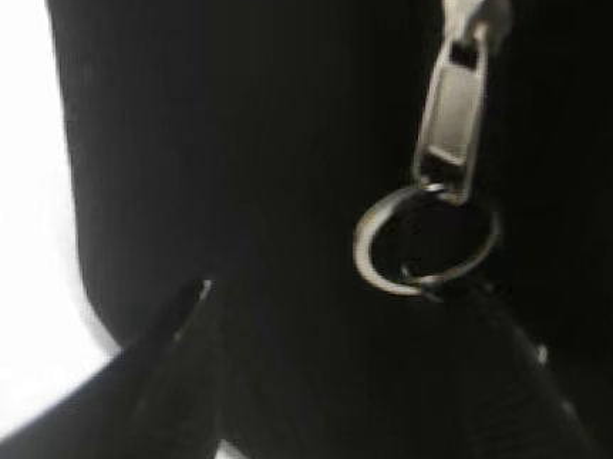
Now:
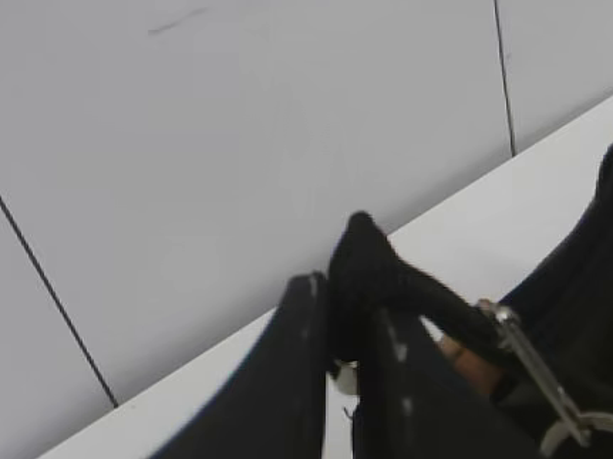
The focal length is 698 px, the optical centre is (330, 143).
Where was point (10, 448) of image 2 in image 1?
out of view
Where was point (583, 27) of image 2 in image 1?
out of view
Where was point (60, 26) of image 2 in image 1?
out of view
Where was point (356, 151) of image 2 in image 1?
out of view
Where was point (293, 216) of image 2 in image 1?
out of view
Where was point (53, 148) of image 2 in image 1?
out of view
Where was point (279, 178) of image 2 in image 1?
out of view
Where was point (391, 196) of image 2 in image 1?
out of view
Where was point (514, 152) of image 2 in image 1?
out of view
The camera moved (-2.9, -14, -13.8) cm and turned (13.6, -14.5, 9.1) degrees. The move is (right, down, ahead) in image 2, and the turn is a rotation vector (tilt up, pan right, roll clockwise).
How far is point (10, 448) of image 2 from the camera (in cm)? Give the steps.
Match in image 1: out of view, so can't triangulate
Depth ≈ 46.1 cm
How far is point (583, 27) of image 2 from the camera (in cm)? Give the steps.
Match in image 1: out of view, so can't triangulate
Depth ≈ 63.1 cm
